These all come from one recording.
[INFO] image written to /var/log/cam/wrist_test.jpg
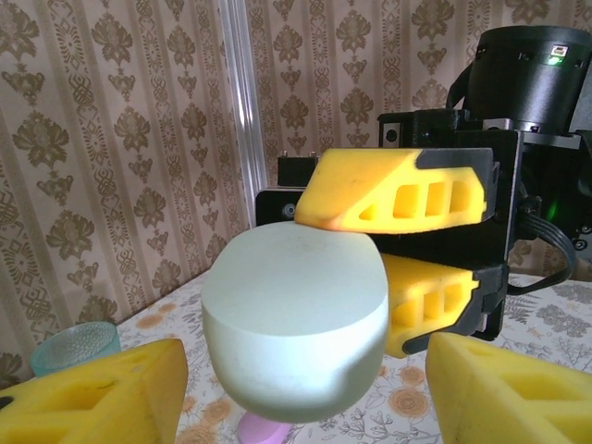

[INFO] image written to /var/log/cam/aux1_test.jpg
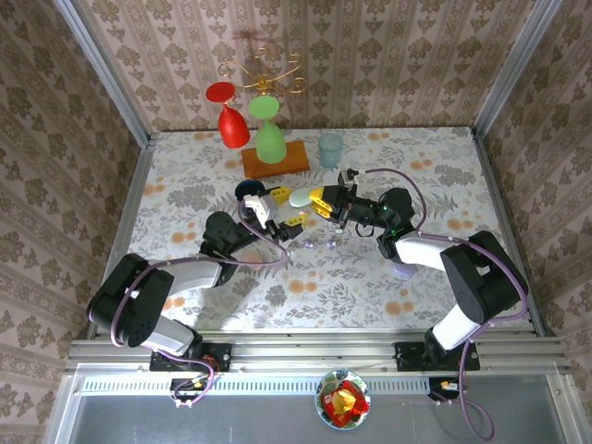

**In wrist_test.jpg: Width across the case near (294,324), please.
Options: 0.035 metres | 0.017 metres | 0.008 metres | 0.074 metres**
0.035 metres

